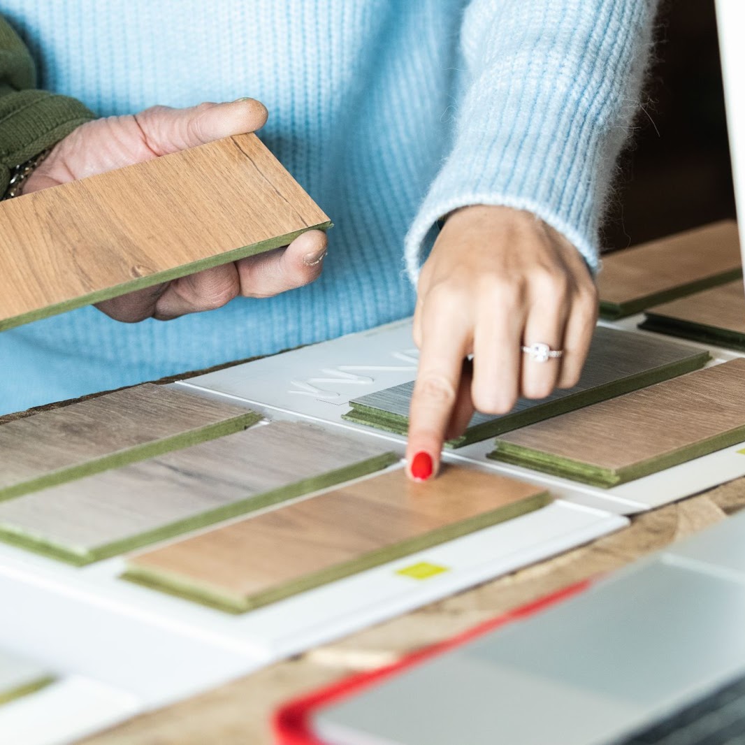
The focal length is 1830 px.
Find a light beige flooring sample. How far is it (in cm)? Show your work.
Position in the image: (329, 534)
Edges: (128, 579), (540, 488)
Size in the image = √((540 - 128)² + (579 - 488)²) = 422 px
Physical size ≈ 17.4 cm
Distance = focal length · physical size / size in the image = 1830 · 17.4 / 422 = 75.5 cm
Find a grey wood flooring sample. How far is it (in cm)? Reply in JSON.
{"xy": [42, 451], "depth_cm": 84.6}
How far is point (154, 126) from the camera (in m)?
1.00
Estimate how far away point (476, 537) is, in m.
0.77
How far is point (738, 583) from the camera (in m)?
0.70
